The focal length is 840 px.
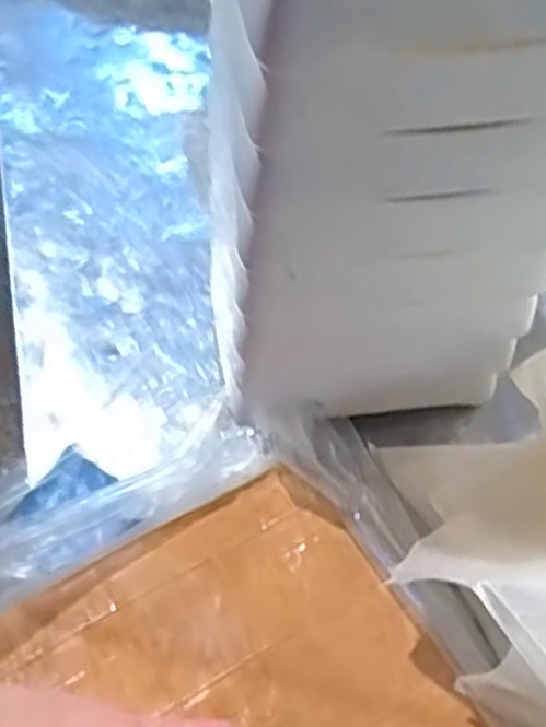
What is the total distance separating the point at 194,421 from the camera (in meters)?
0.487

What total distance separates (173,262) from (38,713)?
0.304 metres

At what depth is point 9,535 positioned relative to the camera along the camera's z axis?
0.395 meters

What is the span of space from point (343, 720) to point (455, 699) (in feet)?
0.183

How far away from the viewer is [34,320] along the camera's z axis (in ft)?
1.715

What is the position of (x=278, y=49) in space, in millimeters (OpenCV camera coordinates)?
(1, -102, 278)

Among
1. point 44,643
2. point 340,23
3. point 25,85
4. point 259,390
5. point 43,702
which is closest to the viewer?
point 340,23

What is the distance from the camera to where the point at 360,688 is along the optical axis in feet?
1.333

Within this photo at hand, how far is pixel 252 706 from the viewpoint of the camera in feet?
1.307

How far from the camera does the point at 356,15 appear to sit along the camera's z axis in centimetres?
27.1

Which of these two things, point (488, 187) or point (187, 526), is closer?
point (488, 187)

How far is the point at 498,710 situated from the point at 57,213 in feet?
1.328

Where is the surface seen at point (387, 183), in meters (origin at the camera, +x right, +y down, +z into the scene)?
(0.045, -0.071, 0.338)

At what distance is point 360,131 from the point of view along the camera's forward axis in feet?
1.025

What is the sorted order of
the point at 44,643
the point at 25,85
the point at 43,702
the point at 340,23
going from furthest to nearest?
the point at 25,85 → the point at 44,643 → the point at 43,702 → the point at 340,23

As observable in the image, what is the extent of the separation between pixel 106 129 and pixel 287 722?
0.431 m

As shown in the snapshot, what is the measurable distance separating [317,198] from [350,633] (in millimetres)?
218

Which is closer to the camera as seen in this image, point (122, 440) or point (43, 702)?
point (43, 702)

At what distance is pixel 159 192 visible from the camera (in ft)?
1.944

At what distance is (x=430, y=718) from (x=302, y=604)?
0.264ft

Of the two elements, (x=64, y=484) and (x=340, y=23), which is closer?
(x=340, y=23)

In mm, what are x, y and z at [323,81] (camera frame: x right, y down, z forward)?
(17, -96, 290)

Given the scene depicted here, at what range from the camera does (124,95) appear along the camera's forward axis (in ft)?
2.121
